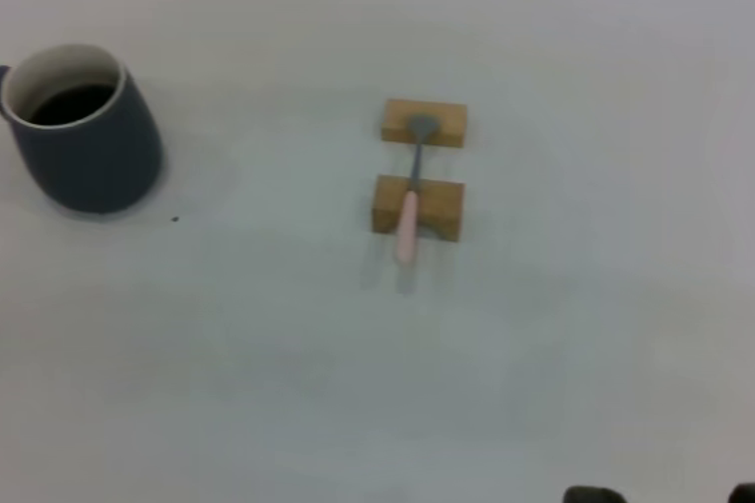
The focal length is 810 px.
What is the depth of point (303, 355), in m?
0.528
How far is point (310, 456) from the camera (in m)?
0.493
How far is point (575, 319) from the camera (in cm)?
53.4
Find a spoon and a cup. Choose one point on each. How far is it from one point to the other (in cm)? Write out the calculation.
Spoon: pixel (424, 127), depth ≈ 61.0 cm
Cup: pixel (75, 108), depth ≈ 57.9 cm
Difference across the image ≈ 25.1 cm
Depth difference = 61.0 - 57.9 = 3.1 cm
Total distance = √(difference across the image² + depth difference²) = √(25.1² + 3.1²) = 25.3 cm
